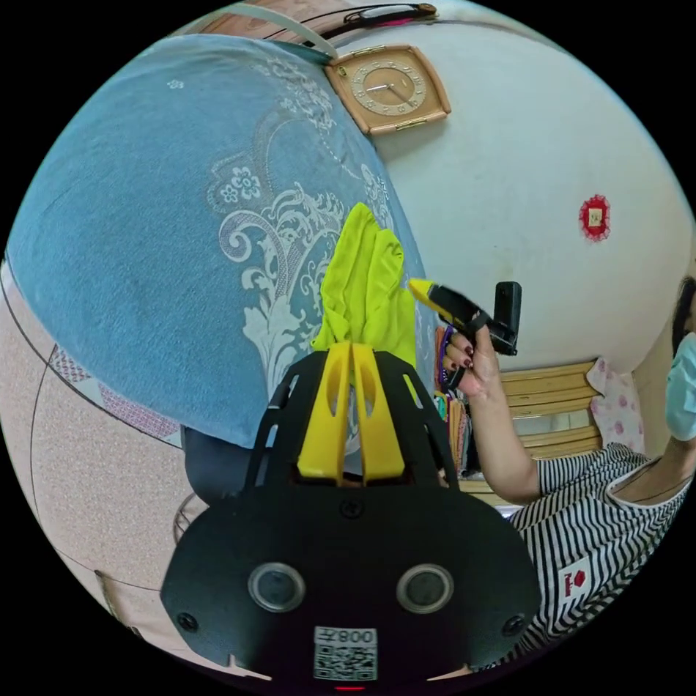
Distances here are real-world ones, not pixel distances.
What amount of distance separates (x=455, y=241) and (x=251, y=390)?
1.564 meters

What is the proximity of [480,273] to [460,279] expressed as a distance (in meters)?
0.173

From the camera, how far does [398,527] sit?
0.135 ft

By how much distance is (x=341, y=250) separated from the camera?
414 millimetres

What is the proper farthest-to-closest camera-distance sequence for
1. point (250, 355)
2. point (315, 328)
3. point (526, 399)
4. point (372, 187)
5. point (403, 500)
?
point (526, 399)
point (372, 187)
point (315, 328)
point (250, 355)
point (403, 500)

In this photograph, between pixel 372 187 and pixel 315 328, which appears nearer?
pixel 315 328

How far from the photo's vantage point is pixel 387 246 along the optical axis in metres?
0.575

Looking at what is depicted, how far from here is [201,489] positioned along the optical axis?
0.304 meters

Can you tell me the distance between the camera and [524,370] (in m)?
2.204

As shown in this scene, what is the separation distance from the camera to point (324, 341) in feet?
0.989

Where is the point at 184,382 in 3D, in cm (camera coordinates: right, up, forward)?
(-15.4, -3.1, 15.6)

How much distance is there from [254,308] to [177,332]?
9.8cm

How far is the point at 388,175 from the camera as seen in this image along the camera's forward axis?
961 millimetres

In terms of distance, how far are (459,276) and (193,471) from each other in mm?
1881

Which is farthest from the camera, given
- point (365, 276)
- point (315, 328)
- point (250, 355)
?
point (365, 276)

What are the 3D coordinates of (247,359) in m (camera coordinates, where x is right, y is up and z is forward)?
(-0.112, -0.012, 0.213)

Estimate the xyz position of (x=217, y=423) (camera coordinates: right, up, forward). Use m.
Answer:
(-0.143, -0.081, 0.189)

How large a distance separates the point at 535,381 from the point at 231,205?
3233mm

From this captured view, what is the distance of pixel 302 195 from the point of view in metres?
0.326

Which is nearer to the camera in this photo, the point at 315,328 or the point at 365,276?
the point at 315,328

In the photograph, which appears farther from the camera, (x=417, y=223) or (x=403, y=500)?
(x=417, y=223)

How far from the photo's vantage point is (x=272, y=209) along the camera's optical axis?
26.1cm

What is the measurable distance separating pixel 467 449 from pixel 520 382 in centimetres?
147.2
